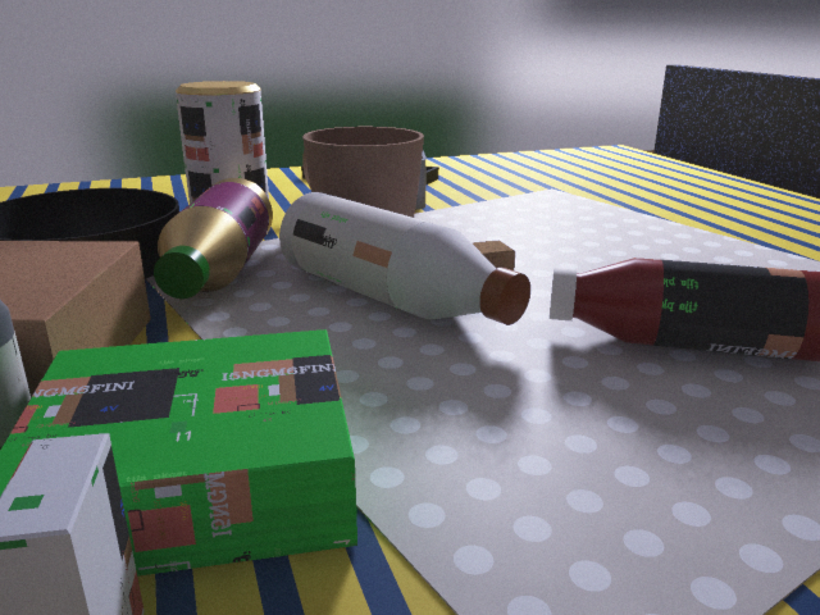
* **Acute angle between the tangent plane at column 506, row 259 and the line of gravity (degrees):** 1
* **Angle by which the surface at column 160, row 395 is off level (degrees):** 0
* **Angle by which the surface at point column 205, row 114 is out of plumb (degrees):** 0
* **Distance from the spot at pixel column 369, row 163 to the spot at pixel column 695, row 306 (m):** 0.27
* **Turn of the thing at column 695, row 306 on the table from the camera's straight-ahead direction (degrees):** 77
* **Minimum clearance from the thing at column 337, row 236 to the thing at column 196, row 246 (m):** 0.02
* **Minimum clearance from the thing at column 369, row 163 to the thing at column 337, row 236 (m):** 0.03
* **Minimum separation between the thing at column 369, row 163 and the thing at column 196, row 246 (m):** 0.04
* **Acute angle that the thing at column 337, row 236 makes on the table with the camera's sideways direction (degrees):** 45
